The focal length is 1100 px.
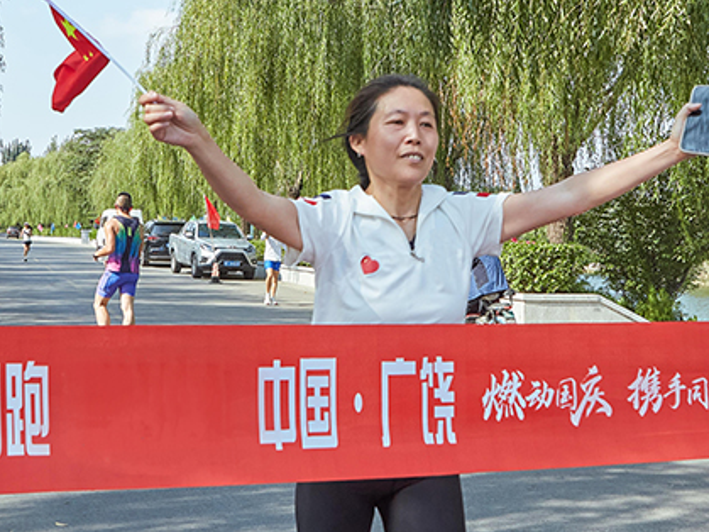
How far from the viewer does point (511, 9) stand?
1080 centimetres

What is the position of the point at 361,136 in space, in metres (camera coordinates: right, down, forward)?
(0.02, -0.34, 2.90)

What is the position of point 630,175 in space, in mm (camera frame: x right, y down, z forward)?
(745, -244, 3015)

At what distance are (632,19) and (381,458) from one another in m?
7.07

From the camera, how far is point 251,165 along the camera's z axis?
23306 millimetres

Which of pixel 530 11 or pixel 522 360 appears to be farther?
pixel 530 11

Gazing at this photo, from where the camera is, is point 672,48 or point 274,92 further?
point 274,92

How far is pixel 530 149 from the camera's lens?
14.8 meters

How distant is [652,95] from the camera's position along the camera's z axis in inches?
398

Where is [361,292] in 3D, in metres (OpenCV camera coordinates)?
(0.02, 0.07, 2.77)

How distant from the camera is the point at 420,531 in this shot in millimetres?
2607

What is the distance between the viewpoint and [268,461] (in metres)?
3.23

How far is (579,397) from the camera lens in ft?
11.8

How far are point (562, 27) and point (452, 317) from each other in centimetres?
843

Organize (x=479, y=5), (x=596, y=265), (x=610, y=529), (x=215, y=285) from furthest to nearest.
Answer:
(x=215, y=285), (x=596, y=265), (x=479, y=5), (x=610, y=529)

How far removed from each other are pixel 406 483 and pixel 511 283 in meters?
13.2

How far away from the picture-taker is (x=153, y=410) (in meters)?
3.24

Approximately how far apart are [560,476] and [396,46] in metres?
6.45

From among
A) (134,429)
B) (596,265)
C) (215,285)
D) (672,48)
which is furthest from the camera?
(215,285)

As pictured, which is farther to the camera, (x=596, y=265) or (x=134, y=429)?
(x=596, y=265)

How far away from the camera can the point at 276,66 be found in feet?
71.7

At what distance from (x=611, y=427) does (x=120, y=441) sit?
62.8 inches

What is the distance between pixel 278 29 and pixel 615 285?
315 inches
